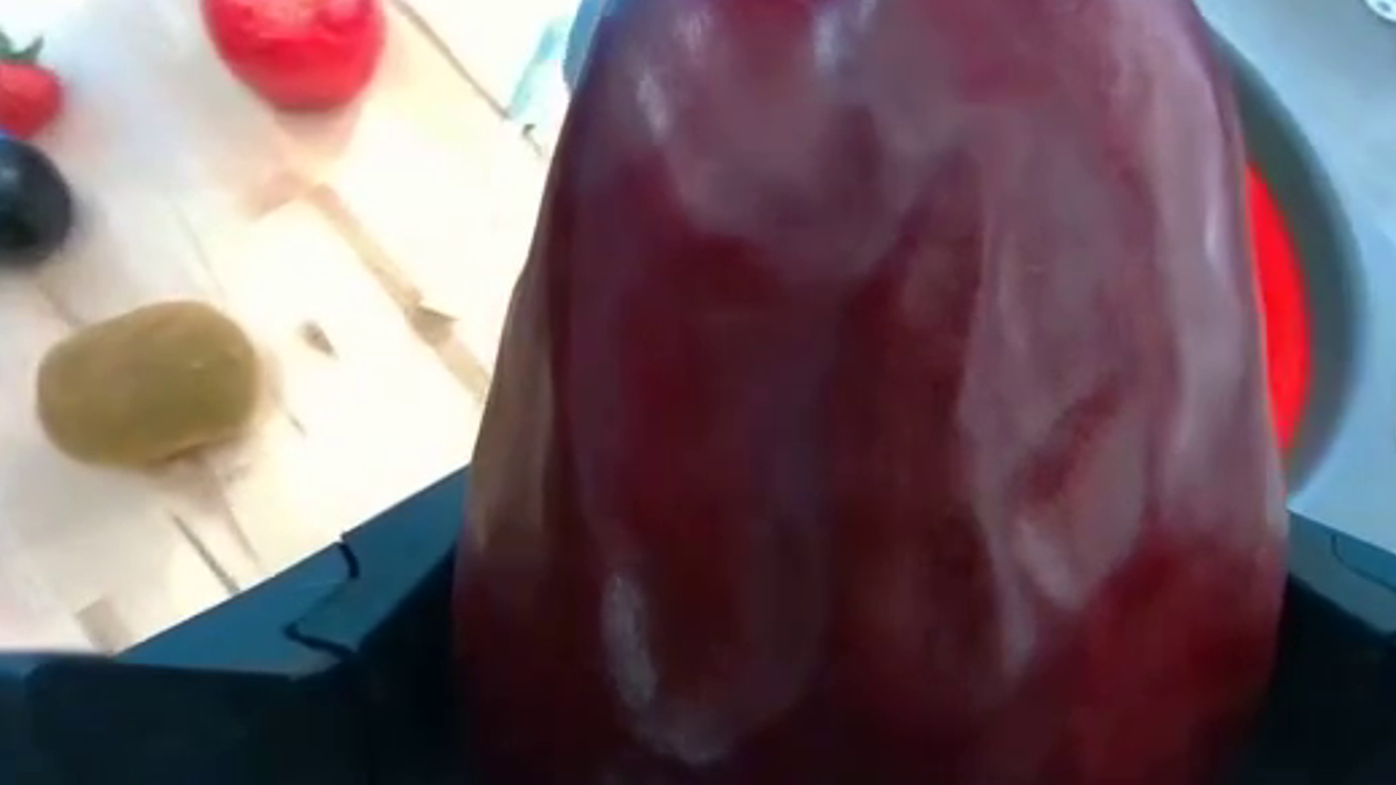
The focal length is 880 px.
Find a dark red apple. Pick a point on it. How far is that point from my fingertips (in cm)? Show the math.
Where the fingertips would meet: pixel (829, 471), depth ≈ 10.9 cm
Dark red apple: pixel (871, 330), depth ≈ 6.0 cm
Ahead = object depth - fingertip depth = 6.0 - 10.9 = -4.9 cm
Right of the fingertips ≈ -0.2 cm
Down from the fingertips ≈ -1.8 cm
Total distance = √(ahead² + right² + down²) = √((-4.9)² + (-0.2)² + (-1.8)²) = 5.2 cm
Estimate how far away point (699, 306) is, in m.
0.062
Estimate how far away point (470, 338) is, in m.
0.401
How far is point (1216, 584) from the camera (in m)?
0.063
